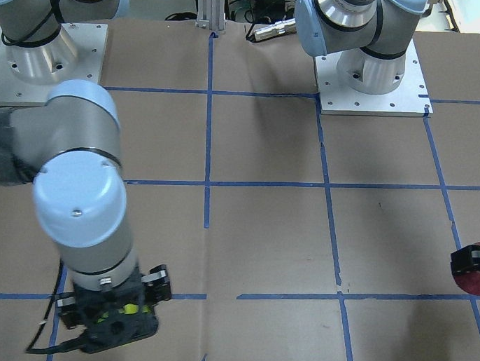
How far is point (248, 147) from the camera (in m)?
1.027
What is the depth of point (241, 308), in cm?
84.7
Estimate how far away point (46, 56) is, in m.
1.033
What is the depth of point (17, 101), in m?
1.042
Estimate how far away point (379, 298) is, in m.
0.868
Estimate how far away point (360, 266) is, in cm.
89.9
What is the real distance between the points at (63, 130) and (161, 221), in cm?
45.6
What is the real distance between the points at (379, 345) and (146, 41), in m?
0.860
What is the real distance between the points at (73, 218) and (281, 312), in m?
0.501
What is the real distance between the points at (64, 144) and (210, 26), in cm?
81.5
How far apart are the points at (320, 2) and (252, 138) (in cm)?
29.4
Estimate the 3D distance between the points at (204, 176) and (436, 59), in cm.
65.5
